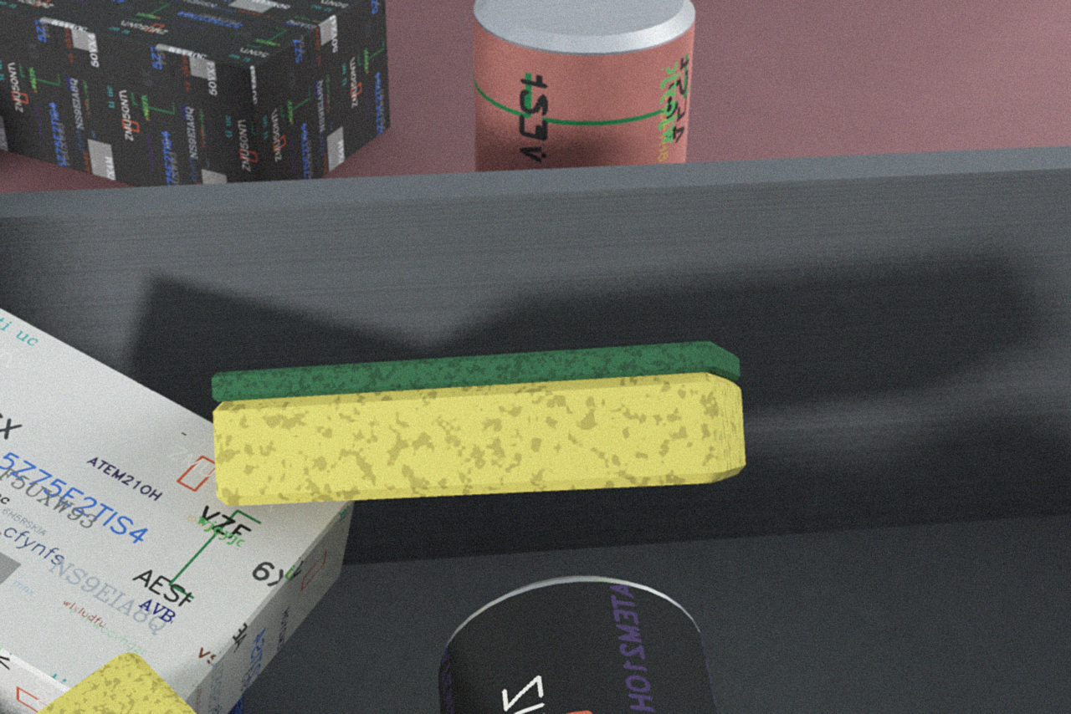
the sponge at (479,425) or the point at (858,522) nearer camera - the sponge at (479,425)
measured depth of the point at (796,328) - 45.1 cm
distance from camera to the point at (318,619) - 45.8 cm
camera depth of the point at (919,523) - 49.5 cm
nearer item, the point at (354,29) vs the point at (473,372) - the point at (473,372)
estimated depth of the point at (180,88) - 63.7 cm
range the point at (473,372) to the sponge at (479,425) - 1.1 cm
